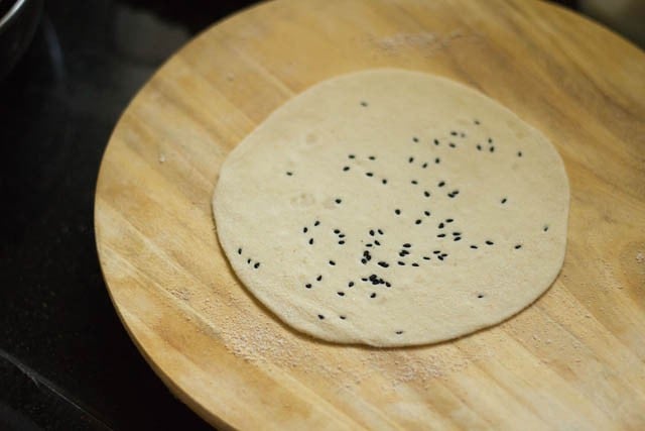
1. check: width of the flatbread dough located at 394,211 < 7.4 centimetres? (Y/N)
N
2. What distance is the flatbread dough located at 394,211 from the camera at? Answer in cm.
around 51.7 centimetres
